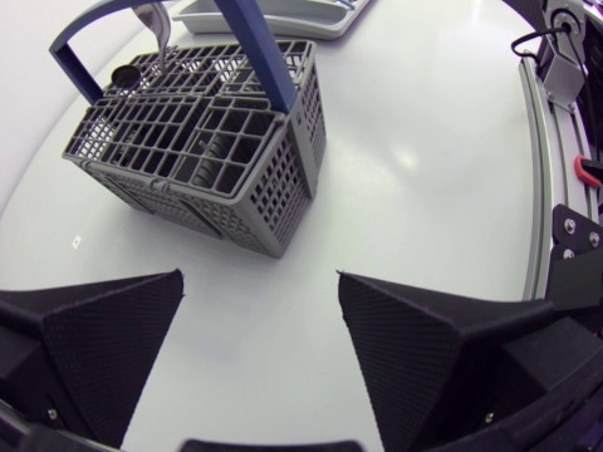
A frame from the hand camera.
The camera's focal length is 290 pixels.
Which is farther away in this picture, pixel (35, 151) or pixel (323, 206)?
pixel (35, 151)
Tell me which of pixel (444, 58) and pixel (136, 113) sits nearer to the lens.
pixel (136, 113)
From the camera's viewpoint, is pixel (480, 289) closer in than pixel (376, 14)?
Yes
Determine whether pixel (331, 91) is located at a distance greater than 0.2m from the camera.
Yes
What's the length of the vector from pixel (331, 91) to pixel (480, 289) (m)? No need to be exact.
0.28
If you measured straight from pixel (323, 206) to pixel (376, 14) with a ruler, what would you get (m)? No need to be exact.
0.39
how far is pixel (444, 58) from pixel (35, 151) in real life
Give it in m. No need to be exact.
0.86
